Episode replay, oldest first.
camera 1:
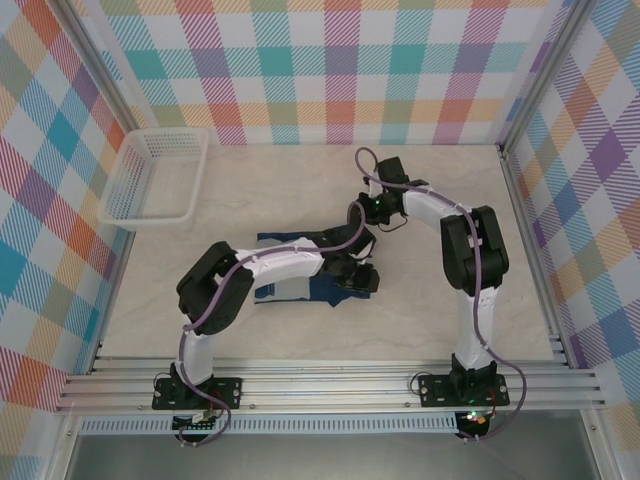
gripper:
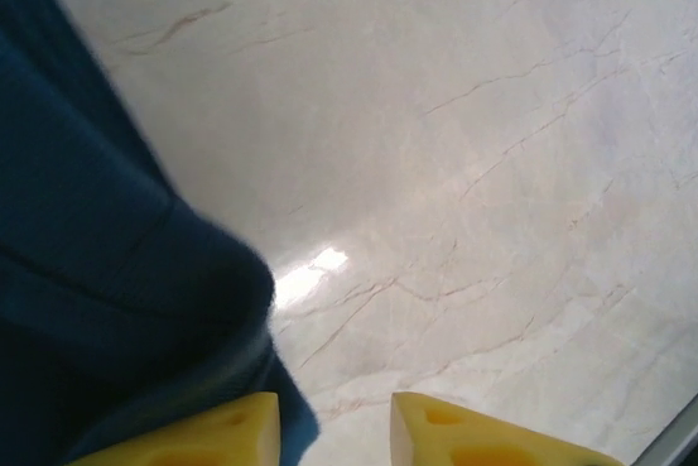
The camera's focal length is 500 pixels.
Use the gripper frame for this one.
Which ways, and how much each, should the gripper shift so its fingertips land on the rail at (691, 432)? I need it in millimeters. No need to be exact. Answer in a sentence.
The hand-frame displacement from the fingertips to the rail at (691, 432) is 188 millimetres right, 134 millimetres down and 116 millimetres forward.
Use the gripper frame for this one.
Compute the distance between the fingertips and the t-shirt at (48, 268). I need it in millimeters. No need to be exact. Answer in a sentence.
The gap from the gripper tips to the t-shirt at (48, 268) is around 60 millimetres.
